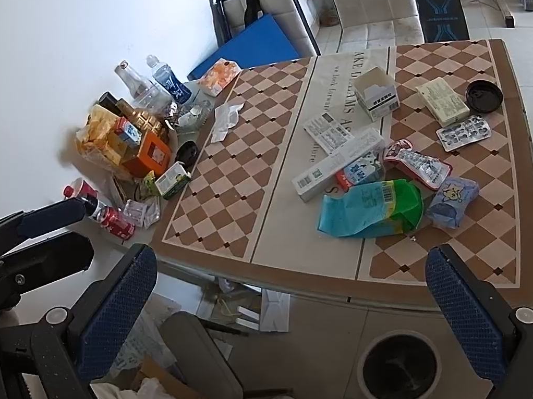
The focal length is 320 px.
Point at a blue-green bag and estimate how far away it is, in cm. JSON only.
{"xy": [370, 215], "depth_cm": 55.9}
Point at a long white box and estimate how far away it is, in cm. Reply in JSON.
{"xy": [336, 163], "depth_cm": 67.2}
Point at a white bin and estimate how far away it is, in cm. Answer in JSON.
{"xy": [399, 370], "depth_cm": 86.8}
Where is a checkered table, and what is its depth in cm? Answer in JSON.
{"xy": [216, 212], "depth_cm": 73.6}
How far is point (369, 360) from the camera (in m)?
0.810
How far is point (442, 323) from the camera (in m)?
0.973
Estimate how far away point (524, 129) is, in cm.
53.9
